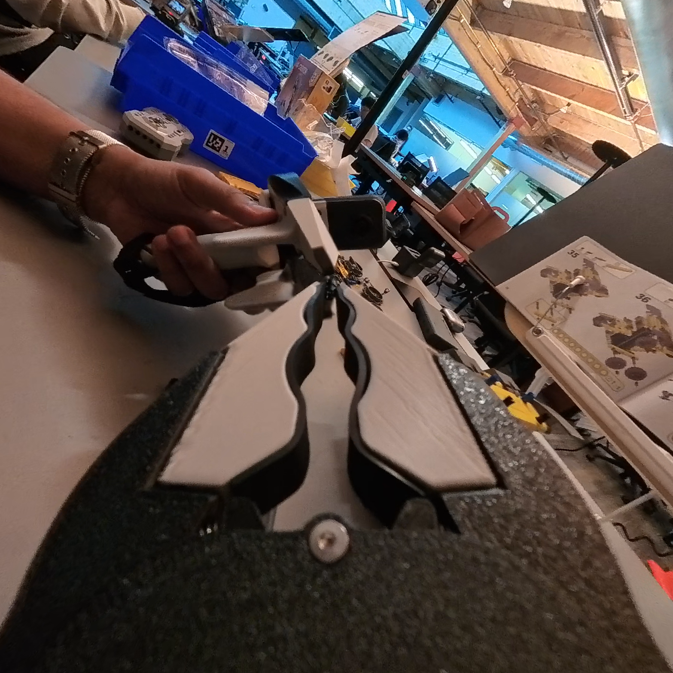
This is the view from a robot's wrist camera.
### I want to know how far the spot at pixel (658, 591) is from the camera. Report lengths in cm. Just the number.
45

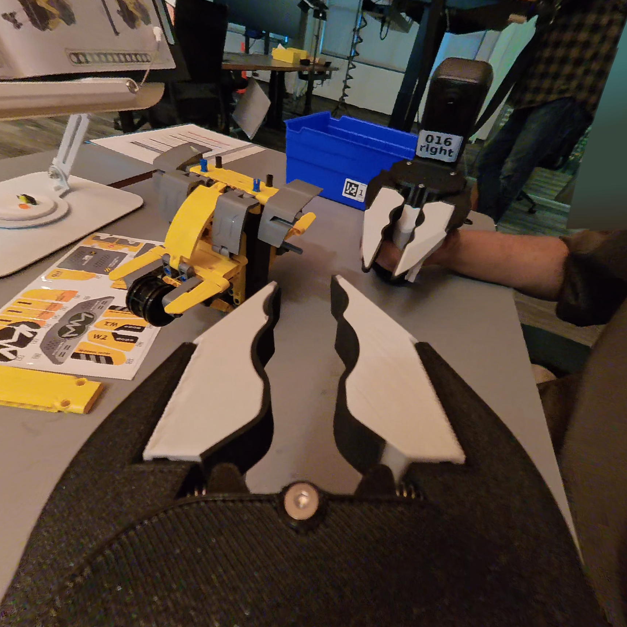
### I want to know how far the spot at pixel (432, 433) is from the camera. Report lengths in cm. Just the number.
7

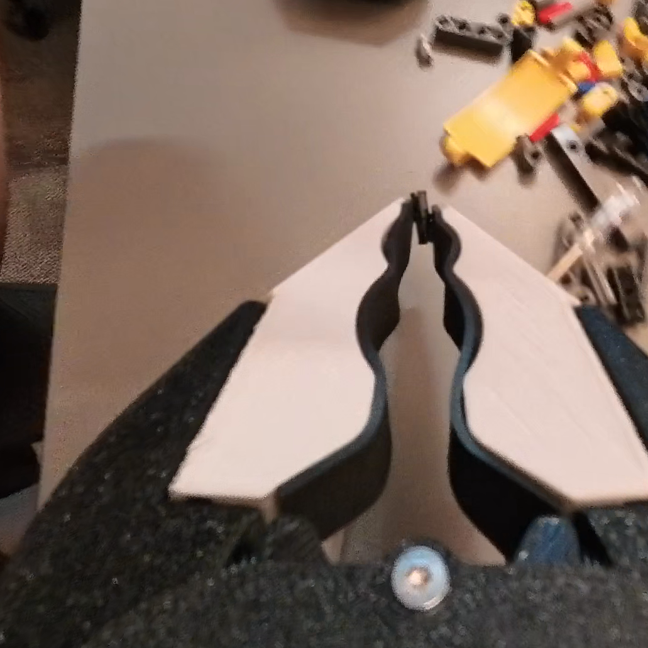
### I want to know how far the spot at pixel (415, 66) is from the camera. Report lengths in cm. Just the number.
19

